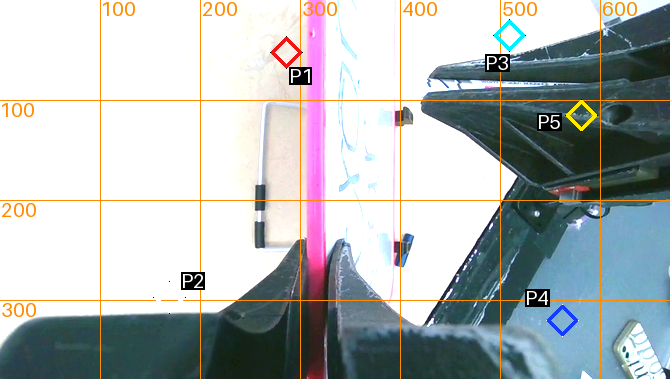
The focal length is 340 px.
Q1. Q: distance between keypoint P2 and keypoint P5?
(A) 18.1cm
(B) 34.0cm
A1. B

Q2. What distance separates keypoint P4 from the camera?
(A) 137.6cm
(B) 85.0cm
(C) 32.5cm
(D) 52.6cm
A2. D

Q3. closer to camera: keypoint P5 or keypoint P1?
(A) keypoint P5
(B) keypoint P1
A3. A

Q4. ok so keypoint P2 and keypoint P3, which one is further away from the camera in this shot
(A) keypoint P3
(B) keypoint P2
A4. A

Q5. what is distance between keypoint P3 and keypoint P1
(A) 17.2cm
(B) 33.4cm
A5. B

